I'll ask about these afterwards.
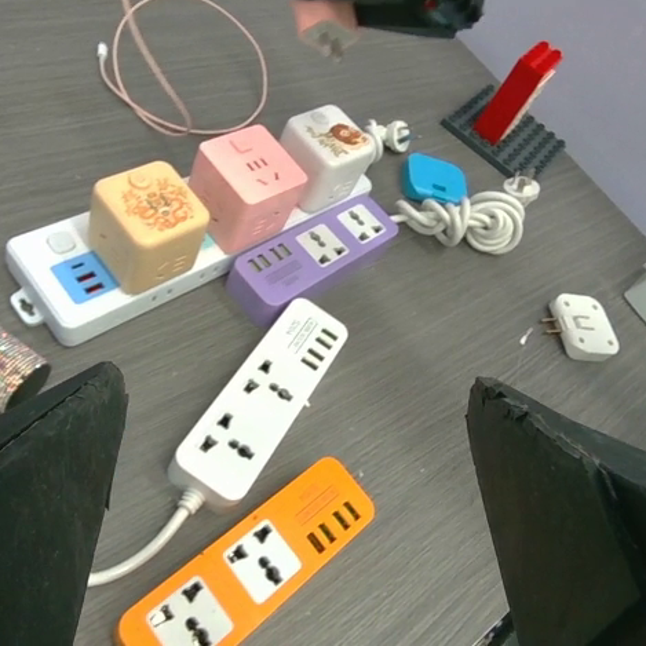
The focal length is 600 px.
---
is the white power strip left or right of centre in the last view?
Left.
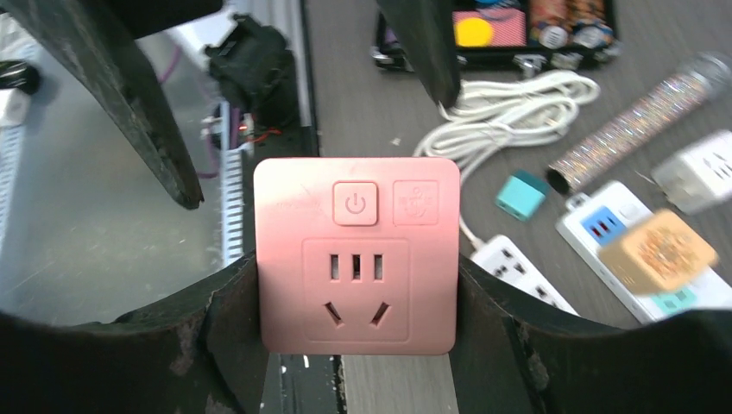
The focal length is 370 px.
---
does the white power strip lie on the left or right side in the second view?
Right.
